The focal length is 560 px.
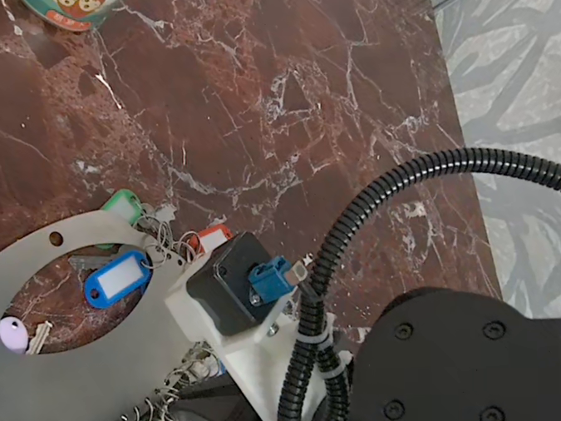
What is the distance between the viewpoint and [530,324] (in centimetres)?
18.5

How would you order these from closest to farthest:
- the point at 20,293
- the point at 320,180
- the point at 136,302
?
the point at 20,293
the point at 136,302
the point at 320,180

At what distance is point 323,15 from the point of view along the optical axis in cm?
65.7

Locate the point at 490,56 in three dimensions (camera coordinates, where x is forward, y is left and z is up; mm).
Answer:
(919, -302, 209)

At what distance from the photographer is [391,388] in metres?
0.19

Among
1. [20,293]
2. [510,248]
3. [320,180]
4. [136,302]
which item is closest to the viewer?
[20,293]

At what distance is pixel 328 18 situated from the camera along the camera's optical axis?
2.176ft

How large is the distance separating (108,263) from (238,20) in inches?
11.04

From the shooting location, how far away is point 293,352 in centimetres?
23.3

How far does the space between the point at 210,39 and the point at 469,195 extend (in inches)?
18.32

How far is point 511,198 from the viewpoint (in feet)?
2.88

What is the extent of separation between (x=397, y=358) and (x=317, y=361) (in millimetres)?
59

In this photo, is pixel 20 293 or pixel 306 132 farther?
pixel 306 132

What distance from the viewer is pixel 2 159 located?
0.31 m

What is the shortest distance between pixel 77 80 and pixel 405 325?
27.7 cm

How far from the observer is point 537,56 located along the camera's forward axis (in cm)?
87.8

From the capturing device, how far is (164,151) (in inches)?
16.28

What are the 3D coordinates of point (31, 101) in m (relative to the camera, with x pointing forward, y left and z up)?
(0.340, 0.159, 0.065)

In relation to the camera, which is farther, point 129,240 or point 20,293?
point 129,240

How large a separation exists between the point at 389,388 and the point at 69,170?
0.814 feet

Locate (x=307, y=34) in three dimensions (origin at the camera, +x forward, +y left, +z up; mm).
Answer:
(618, -22, 171)

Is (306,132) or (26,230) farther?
(306,132)

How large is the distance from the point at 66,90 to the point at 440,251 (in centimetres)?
49.1
